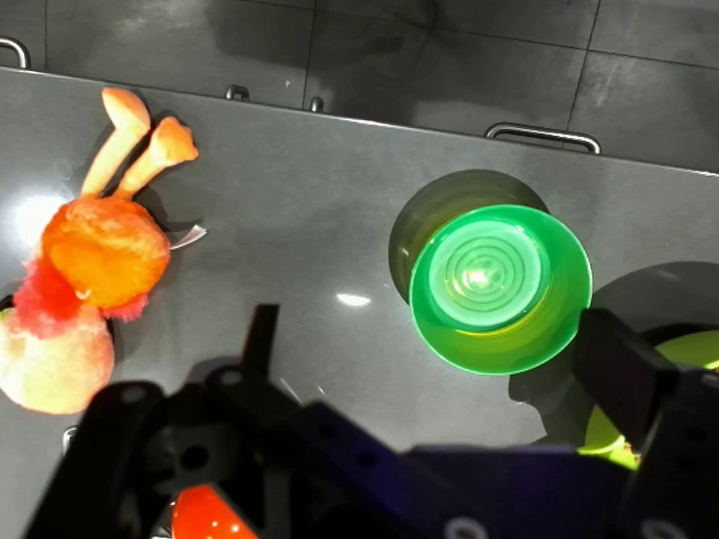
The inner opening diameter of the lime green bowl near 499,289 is 4.4 in.
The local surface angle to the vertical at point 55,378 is 69°.
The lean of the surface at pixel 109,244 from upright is 63°.
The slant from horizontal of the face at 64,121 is 0°.
